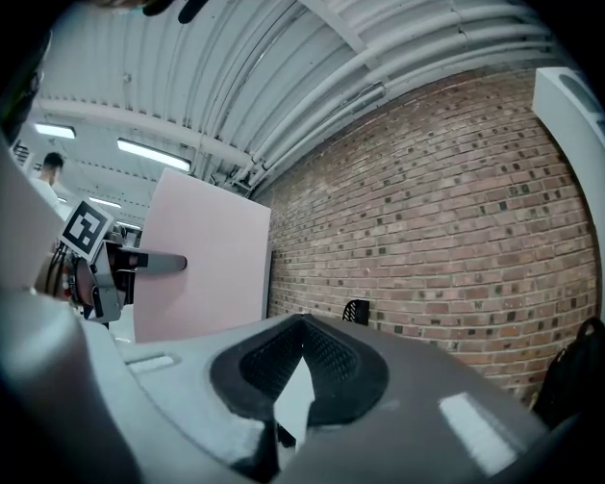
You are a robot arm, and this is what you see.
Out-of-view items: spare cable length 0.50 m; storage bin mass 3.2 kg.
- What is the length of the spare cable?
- The spare cable is 0.50 m long.
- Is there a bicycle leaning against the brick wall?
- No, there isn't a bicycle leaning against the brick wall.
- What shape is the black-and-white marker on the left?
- Square
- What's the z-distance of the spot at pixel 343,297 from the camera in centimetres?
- 85.9 centimetres
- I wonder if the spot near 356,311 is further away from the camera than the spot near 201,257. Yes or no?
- yes
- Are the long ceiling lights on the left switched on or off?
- The ceiling lights are switched on.
